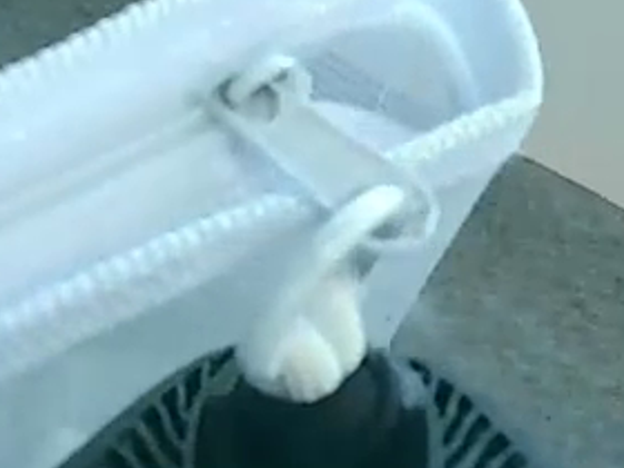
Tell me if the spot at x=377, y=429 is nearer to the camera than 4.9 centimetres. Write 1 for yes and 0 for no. 0
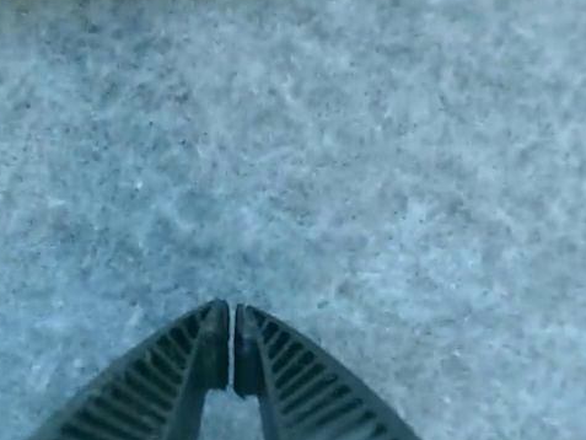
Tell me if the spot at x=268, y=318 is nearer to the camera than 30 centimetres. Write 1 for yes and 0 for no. 1
